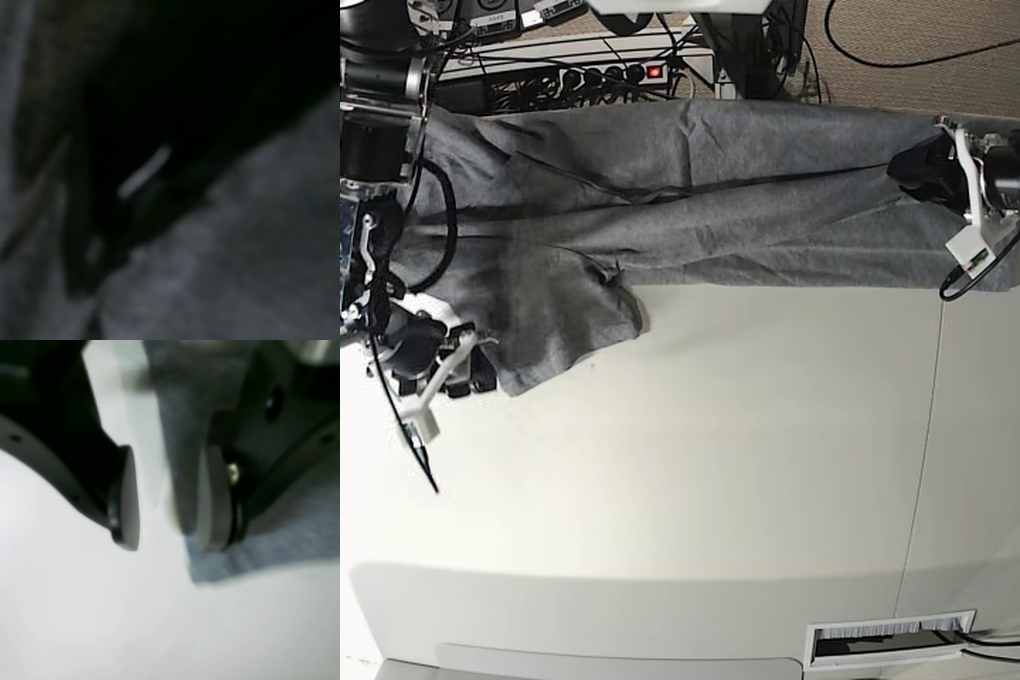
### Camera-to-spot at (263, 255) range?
about 12.2 centimeters

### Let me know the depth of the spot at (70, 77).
about 12.5 centimeters

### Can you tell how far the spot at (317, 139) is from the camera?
about 12.1 centimeters

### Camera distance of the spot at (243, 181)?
about 12.4 centimeters

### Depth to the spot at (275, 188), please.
about 12.3 centimeters

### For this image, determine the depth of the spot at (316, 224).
about 12.1 centimeters

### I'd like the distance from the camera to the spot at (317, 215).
about 12.1 centimeters

